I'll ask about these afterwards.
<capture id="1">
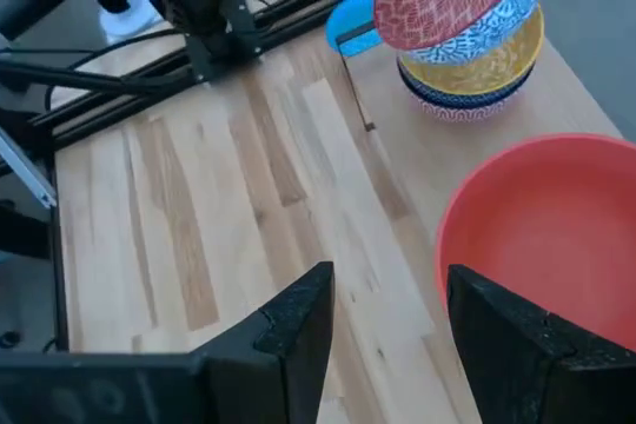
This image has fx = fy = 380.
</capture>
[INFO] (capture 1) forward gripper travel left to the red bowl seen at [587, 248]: 13.0cm
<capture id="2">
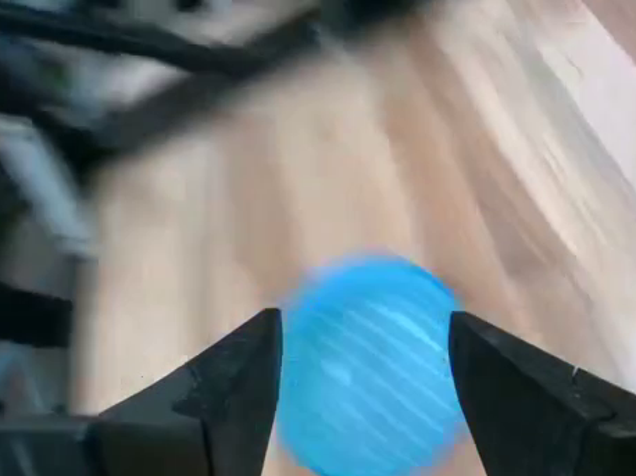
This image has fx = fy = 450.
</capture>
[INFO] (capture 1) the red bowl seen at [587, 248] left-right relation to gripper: right
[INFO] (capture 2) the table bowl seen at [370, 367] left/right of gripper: right
